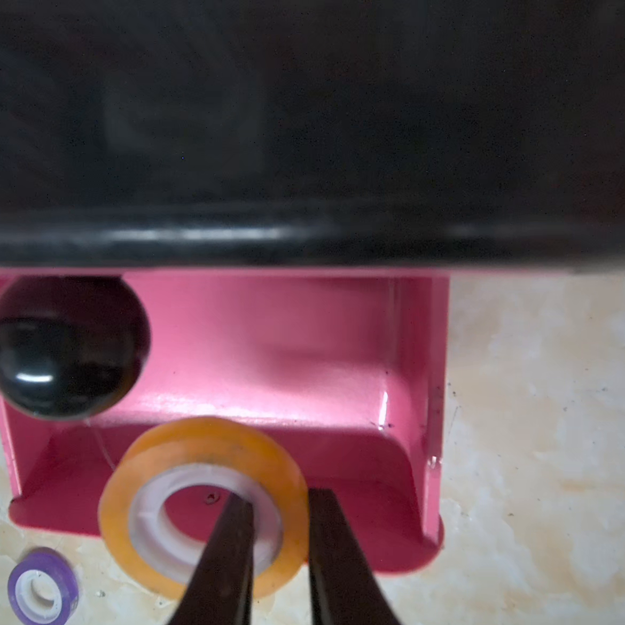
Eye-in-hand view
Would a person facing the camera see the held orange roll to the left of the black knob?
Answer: yes
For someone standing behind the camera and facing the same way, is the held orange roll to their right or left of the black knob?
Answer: right
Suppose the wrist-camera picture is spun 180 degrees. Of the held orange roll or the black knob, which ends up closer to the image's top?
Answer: the held orange roll
